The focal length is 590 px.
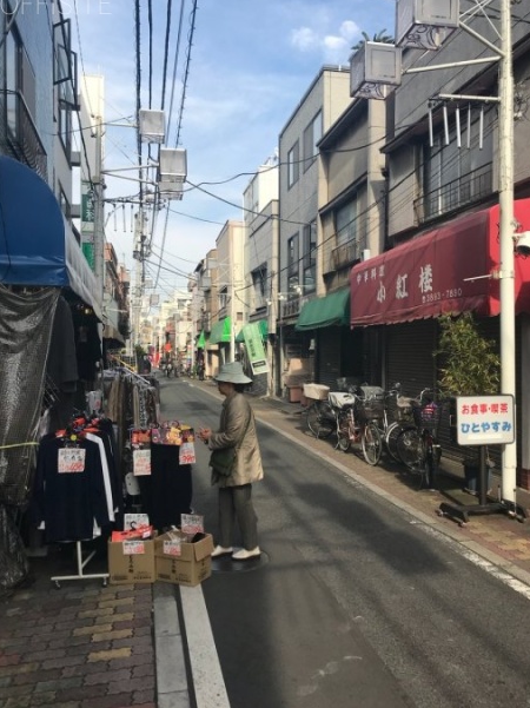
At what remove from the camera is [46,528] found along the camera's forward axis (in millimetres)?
4955

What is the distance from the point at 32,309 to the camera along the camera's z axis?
5.27 m

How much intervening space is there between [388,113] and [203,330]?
44793 mm

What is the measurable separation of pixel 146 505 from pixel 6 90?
6.15 meters

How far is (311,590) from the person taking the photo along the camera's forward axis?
503cm

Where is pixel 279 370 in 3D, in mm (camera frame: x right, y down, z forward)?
(670, 751, 27004)

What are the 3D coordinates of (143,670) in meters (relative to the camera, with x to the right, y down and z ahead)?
(-0.77, 1.99, 3.72)

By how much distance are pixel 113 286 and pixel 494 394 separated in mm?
37040

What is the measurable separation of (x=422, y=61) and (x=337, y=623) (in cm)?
1160

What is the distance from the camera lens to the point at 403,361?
13435mm

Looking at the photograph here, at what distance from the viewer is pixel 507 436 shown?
7232mm

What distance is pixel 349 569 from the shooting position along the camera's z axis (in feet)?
18.2

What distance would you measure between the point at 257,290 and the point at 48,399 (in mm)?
27564

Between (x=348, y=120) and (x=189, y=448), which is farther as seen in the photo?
(x=348, y=120)

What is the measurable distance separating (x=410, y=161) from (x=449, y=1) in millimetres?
5666

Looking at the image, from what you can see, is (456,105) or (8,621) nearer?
(8,621)

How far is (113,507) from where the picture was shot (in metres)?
5.25

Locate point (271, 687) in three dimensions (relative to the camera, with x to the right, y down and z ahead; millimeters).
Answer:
(39, 1989, 3541)

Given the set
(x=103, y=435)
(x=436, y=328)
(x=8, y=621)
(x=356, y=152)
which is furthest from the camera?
(x=356, y=152)

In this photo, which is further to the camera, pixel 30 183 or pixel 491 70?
pixel 491 70

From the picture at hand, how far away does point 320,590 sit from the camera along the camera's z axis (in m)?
5.03

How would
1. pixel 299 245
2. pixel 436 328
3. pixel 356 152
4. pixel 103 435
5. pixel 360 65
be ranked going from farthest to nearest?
pixel 299 245 > pixel 356 152 > pixel 436 328 > pixel 360 65 > pixel 103 435

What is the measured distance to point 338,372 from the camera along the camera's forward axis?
19.1 m
